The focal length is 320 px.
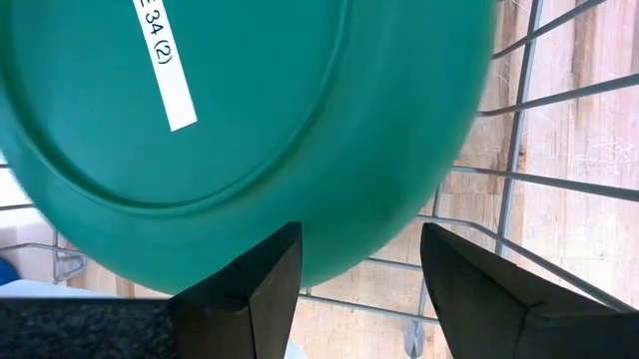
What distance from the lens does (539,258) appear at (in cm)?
17.3

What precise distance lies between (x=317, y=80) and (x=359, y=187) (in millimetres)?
39

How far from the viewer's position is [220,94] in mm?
121

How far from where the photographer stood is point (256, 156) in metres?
0.117

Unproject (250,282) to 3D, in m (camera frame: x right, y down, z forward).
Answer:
(-0.015, 0.020, 0.066)

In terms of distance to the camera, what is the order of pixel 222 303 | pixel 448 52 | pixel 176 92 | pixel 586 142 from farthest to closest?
1. pixel 586 142
2. pixel 176 92
3. pixel 448 52
4. pixel 222 303

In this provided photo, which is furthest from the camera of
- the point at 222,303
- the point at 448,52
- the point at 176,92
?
the point at 176,92

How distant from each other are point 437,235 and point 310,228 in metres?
0.045

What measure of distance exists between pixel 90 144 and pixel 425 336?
0.200m

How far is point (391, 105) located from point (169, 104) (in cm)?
8.6

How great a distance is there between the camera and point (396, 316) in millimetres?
190

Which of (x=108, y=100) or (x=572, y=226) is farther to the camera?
(x=572, y=226)

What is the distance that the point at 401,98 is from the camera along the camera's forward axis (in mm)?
105

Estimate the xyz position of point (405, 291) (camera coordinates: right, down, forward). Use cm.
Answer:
(4.9, 6.4, 18.9)

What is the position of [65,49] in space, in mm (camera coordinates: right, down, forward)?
(-111, -58, 139)

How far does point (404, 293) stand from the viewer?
0.622 feet

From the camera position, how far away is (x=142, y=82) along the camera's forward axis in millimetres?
130

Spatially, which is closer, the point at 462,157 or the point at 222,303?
the point at 222,303

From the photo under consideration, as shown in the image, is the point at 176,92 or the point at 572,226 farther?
the point at 572,226

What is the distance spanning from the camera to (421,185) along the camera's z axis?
114 mm

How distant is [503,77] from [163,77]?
16.6cm

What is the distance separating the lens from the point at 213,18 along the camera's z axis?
120 millimetres
